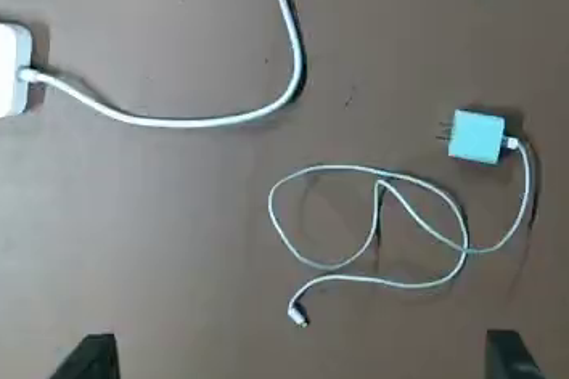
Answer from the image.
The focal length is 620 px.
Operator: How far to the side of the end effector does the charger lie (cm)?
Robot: 12.9cm right
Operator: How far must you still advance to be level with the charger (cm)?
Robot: 40.1cm
